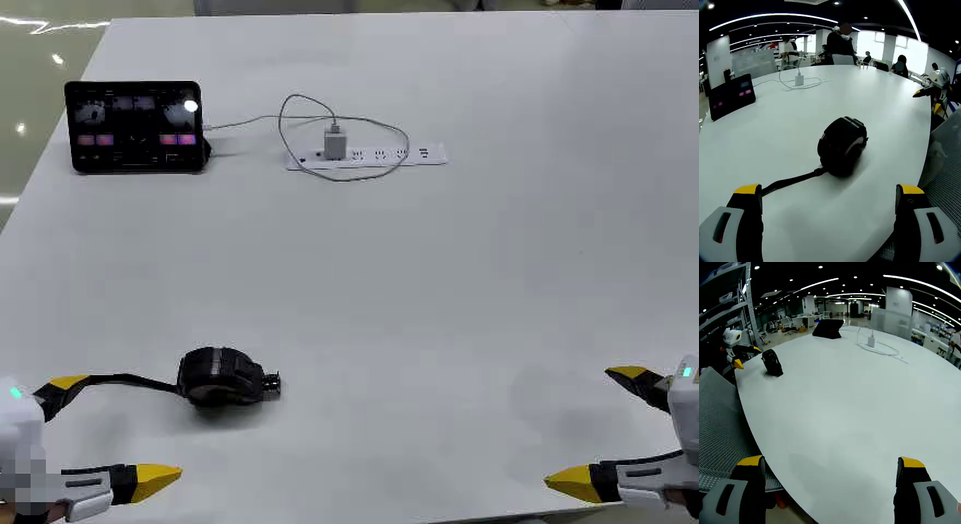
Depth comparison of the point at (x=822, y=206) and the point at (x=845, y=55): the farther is the point at (x=845, y=55).
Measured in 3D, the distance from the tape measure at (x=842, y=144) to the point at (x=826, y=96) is 34 centimeters.
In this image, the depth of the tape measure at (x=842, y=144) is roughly 15 centimeters.
